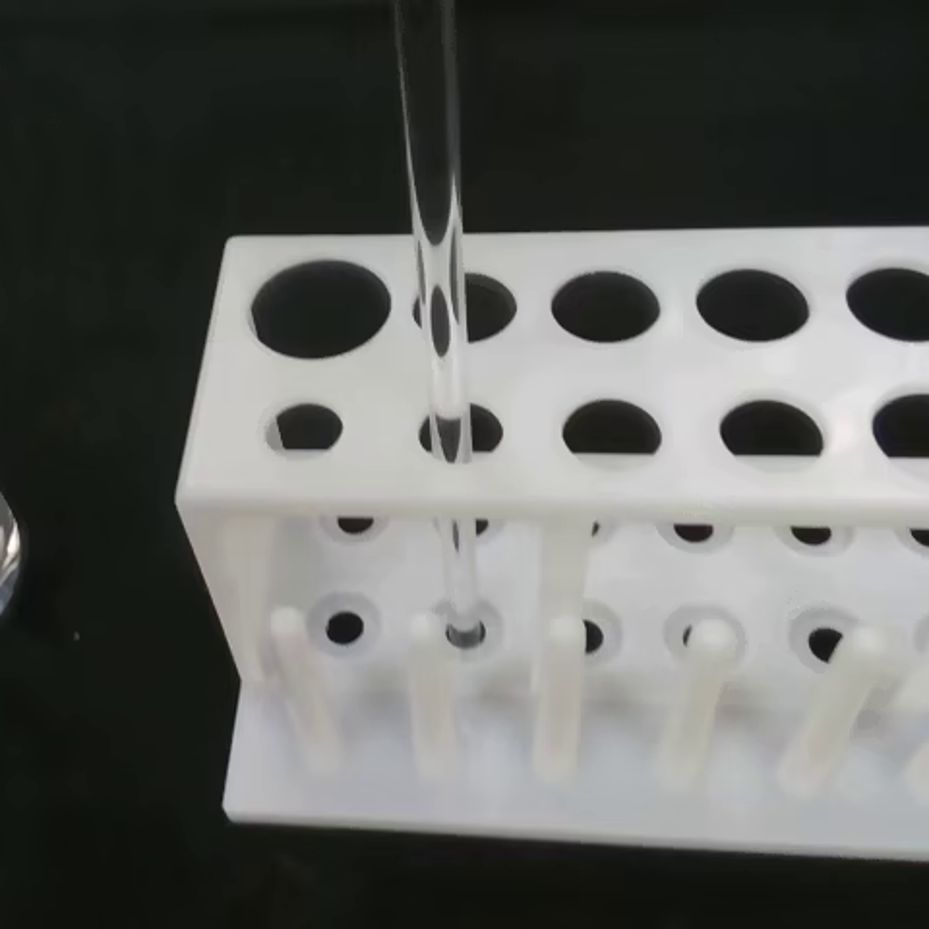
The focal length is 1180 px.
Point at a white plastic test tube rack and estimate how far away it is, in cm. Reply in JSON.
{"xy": [705, 488], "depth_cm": 21.2}
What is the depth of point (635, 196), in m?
0.382
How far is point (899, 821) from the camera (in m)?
0.257
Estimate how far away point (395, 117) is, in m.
0.417
